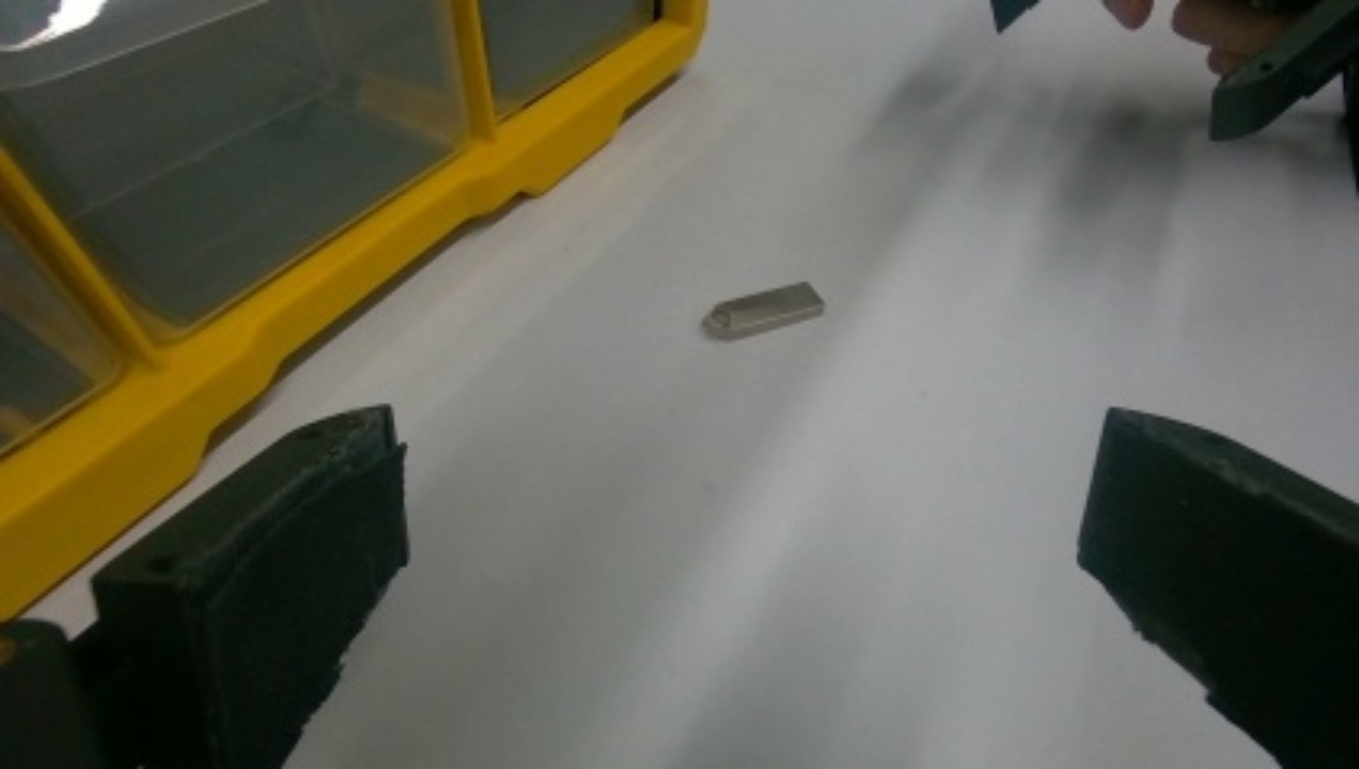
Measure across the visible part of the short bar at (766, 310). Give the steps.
True size ≈ 4.0 cm
Edges: (703, 328), (818, 297)
Apparent size = √((818 − 703)² + (328 − 297)²) = 119 px
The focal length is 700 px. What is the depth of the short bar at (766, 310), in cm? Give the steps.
Depth = focal length × true size / apparent size = 700 × 4.0 / 119 = 23.5 cm
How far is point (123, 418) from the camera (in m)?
0.154
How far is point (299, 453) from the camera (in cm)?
7.4
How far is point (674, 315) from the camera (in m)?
0.227
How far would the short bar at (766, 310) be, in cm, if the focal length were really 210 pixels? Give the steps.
Depth = focal length × true size / apparent size = 210 × 4.0 / 119 = 7.1 cm
